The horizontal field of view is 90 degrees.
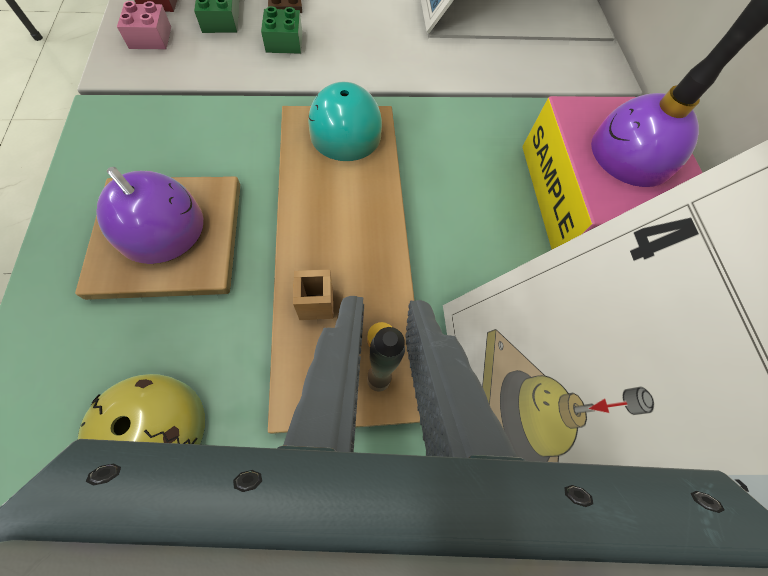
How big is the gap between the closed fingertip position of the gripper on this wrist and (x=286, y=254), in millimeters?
91

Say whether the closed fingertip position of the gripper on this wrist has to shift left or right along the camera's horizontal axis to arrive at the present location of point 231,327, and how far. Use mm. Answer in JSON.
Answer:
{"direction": "left", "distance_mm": 97}

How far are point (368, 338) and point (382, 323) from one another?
1.3 cm

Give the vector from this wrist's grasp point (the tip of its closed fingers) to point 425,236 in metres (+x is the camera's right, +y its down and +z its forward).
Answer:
(0.030, -0.054, 0.071)

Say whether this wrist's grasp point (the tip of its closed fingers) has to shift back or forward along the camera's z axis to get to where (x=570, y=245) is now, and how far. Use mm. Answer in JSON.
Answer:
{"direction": "back", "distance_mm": 24}

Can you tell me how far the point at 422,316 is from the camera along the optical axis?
18.1cm

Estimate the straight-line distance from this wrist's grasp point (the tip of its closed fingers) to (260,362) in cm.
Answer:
8.5

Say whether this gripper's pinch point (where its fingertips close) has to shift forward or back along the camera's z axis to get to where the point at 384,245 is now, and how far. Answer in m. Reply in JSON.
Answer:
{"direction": "forward", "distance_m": 0.057}

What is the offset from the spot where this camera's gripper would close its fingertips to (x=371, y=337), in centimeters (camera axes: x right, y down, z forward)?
(-0.8, 1.3, 2.1)

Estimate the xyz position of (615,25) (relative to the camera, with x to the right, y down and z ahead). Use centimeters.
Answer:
(24.1, -27.3, 40.0)

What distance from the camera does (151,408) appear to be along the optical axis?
19.3 cm

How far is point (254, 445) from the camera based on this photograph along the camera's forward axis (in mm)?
215

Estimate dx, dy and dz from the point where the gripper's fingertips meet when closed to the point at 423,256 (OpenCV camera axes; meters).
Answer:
(0.027, -0.039, 0.064)

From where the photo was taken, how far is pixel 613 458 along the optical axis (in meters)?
0.15

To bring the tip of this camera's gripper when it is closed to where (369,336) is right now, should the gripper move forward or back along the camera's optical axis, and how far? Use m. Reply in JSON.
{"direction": "forward", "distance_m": 0.021}

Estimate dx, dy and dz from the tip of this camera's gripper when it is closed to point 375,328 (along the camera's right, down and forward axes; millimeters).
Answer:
(-6, 8, 23)

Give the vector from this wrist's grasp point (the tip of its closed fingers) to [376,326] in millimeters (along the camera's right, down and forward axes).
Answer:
(-5, 6, 24)

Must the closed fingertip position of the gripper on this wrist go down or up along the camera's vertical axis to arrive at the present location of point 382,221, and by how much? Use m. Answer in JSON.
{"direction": "up", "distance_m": 0.064}
